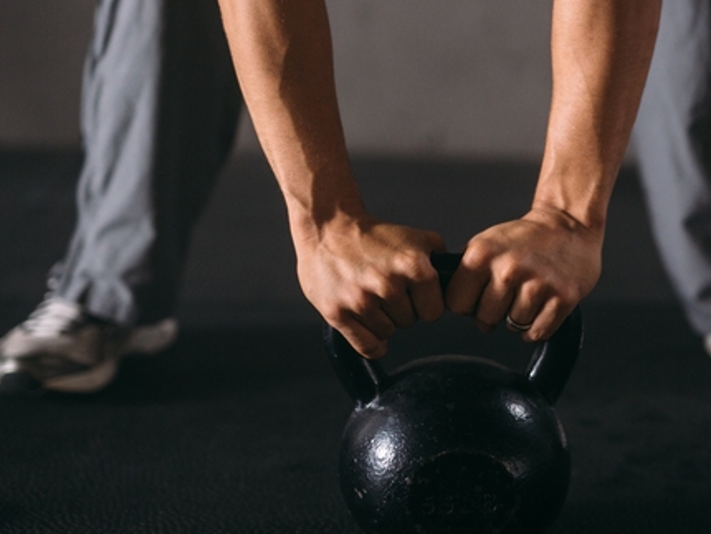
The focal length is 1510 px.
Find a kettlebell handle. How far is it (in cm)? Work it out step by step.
Location: (538, 369)
Opposite edges: (329, 356), (581, 346)
Span in the image = sqrt((581 - 329)^2 + (356 - 346)^2) = 252 px
Real span: about 21.6 cm
Depth = focal length * real span / span in the image = 1510 * 21.6 / 252 = 129.4 cm
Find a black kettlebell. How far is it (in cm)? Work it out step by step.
Location: (455, 448)
Opposite edges: (359, 524), (581, 343)
Span in the image = sqrt((581 - 359)^2 + (524 - 343)^2) = 286 px
Real span: about 23.9 cm
Depth = focal length * real span / span in the image = 1510 * 23.9 / 286 = 126.2 cm
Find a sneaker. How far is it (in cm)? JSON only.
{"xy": [68, 349], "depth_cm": 169.2}
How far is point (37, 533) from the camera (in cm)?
137.2
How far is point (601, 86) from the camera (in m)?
1.293
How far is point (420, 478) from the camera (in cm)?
123.6
